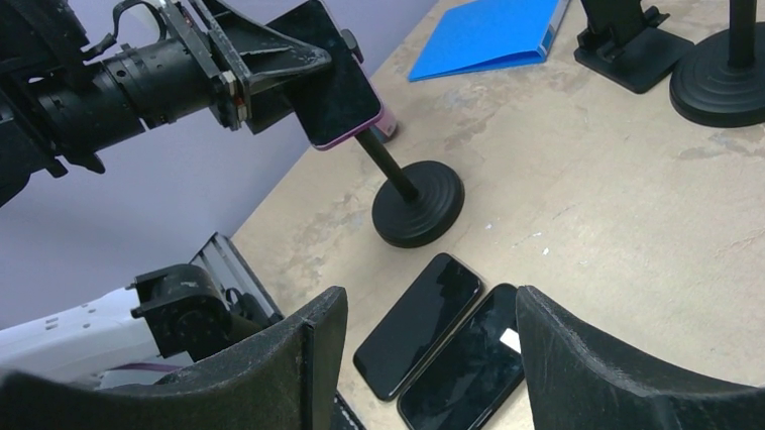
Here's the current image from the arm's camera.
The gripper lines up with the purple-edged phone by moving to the left.
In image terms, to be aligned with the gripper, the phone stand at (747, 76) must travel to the left.
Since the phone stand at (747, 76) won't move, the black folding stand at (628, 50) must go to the right in the image to meet it.
